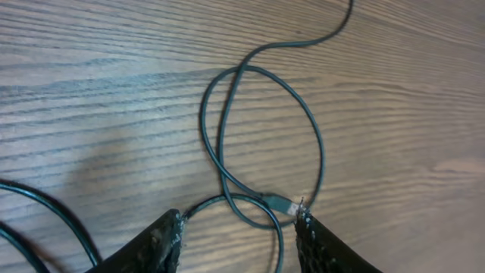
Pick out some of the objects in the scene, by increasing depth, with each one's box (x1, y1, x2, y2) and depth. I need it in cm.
black cable: [0, 179, 102, 266]; 15.5 cm
black cable: [183, 193, 284, 272]; 19.7 cm

